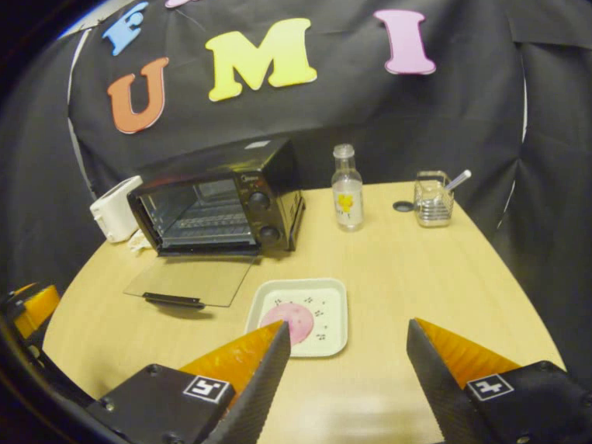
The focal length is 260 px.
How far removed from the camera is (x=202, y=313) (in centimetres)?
39.5

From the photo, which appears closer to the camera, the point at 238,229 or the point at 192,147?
the point at 238,229

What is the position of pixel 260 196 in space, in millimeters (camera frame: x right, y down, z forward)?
(-61, -48, 417)

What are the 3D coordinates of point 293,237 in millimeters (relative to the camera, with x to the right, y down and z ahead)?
(-5, 36, 501)

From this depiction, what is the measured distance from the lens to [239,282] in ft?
1.474

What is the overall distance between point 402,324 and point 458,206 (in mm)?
395

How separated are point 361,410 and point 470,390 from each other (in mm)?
231

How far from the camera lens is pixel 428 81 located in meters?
0.569

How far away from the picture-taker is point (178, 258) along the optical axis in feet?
1.858

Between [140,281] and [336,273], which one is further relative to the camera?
[140,281]

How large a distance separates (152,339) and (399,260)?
1.639ft

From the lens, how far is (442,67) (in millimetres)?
530

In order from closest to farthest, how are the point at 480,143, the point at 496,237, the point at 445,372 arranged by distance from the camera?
the point at 445,372
the point at 480,143
the point at 496,237

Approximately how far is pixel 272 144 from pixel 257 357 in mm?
517

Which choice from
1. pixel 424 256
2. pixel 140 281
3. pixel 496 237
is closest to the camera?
pixel 424 256

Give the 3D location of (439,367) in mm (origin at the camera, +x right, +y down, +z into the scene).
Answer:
(58, 72, 76)

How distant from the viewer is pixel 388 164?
748 millimetres

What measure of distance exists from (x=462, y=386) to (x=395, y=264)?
368 mm

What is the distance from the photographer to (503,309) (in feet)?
0.829

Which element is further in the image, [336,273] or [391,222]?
[391,222]

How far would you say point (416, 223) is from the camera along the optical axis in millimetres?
497

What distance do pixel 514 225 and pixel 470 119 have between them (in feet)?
1.710

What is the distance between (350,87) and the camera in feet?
2.080
